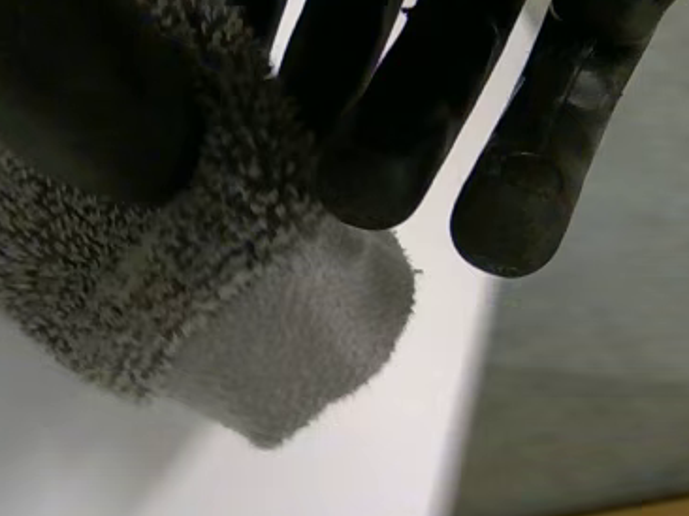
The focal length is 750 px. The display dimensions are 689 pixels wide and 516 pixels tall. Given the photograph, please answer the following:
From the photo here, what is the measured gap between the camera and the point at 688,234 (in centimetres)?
70.8

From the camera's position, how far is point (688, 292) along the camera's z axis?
0.744 m

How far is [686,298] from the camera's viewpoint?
0.746 m

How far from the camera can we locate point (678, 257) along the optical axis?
72.3 centimetres

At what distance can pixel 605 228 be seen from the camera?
728 mm

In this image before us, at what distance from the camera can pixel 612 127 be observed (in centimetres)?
67.0

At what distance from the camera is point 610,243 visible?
0.736 meters
